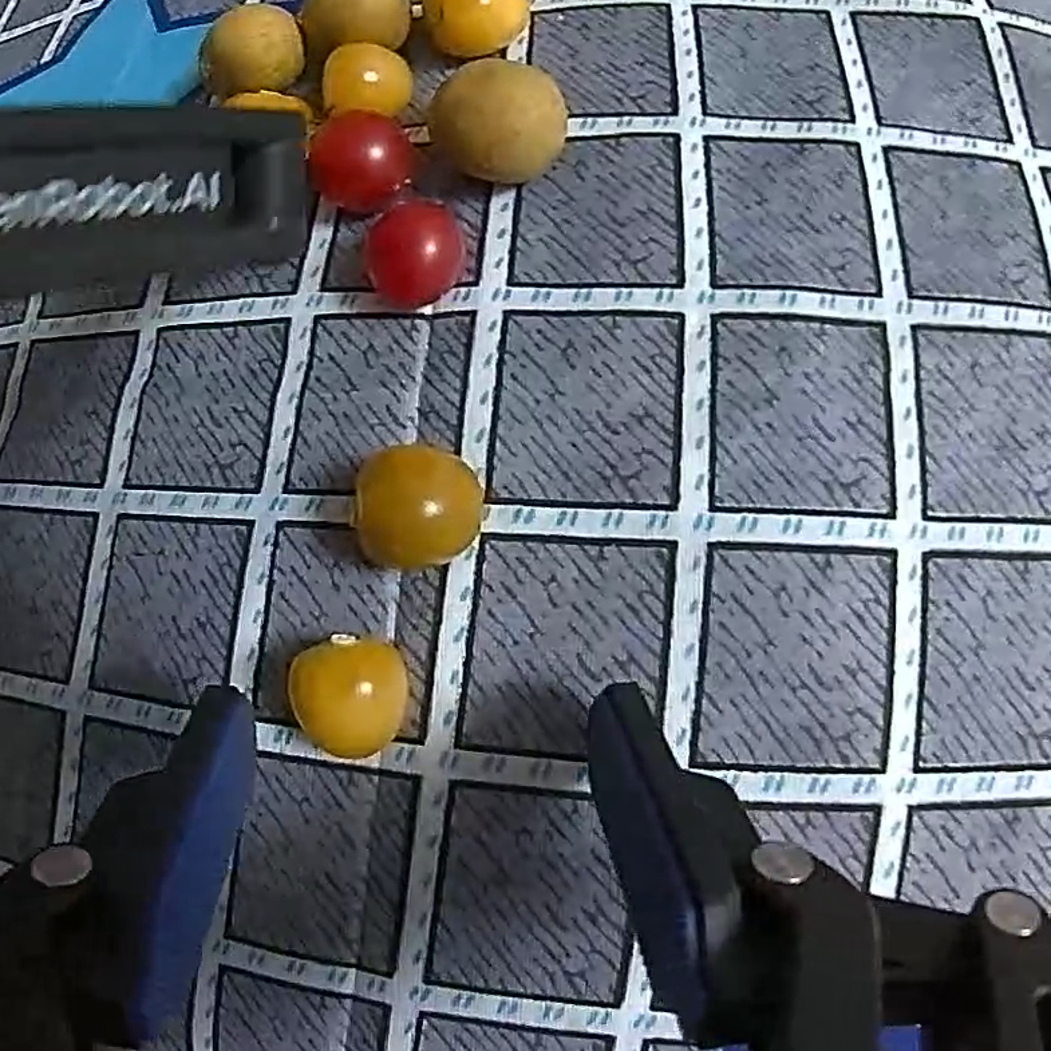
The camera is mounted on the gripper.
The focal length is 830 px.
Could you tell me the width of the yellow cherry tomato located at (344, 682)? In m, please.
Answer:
0.020m
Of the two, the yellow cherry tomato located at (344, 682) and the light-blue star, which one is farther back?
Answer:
the light-blue star
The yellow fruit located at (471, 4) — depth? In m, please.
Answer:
0.160m
